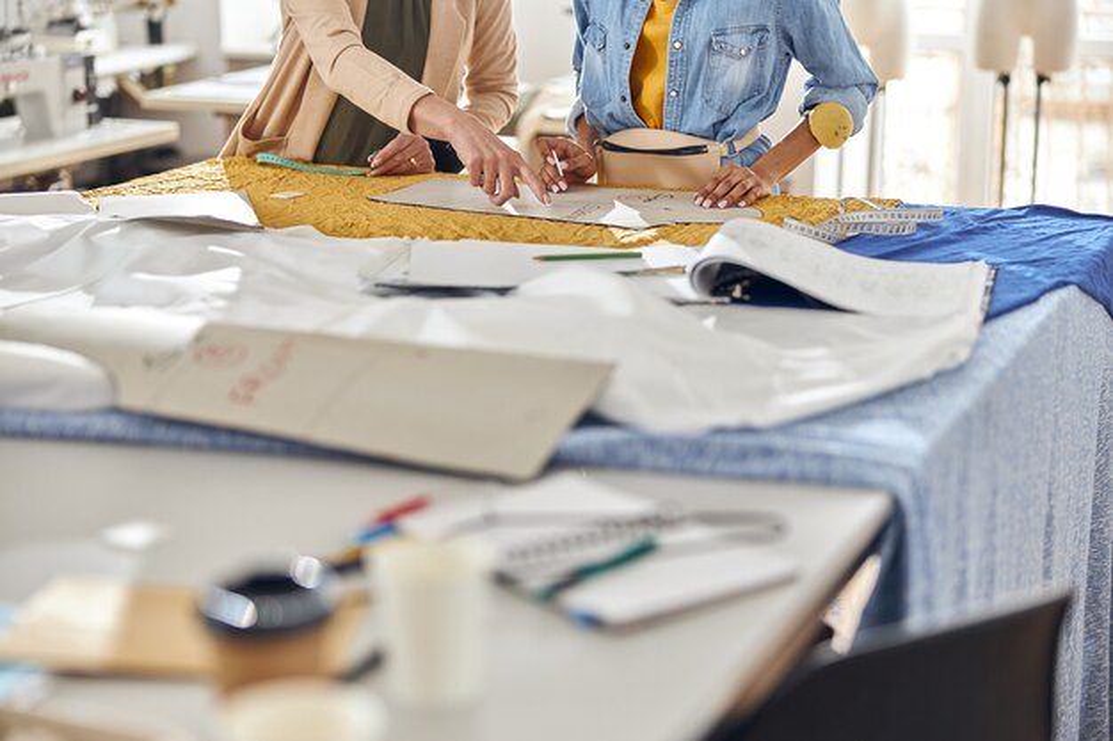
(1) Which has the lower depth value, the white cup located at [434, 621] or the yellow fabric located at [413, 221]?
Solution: The white cup
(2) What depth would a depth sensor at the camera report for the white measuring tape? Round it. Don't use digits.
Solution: Two hundred eighty-nine centimetres
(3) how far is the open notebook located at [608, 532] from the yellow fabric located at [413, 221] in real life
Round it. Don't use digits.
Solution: One hundred six centimetres
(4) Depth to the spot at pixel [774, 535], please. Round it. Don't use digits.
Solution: Two hundred one centimetres
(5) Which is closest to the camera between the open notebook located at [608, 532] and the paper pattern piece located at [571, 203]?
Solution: The open notebook
